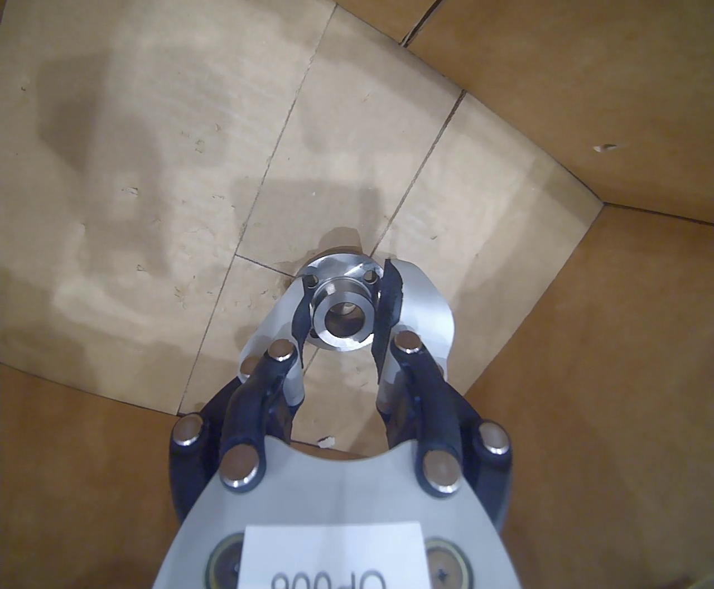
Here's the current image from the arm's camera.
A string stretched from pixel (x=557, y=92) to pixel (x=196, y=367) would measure 197 mm.
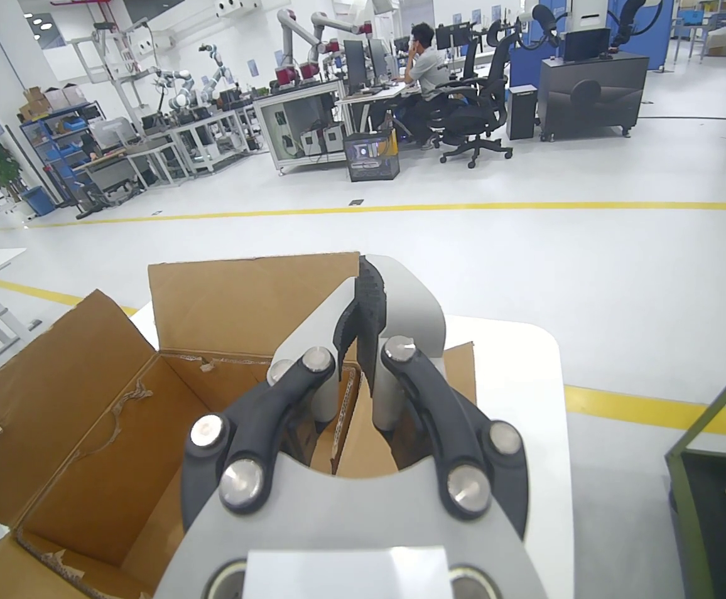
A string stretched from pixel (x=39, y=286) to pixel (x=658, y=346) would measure 4226 mm.
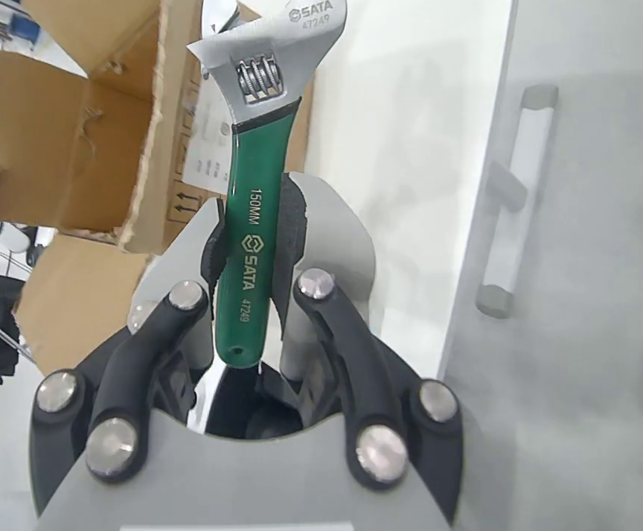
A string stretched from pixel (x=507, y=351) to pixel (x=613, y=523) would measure 320 mm.
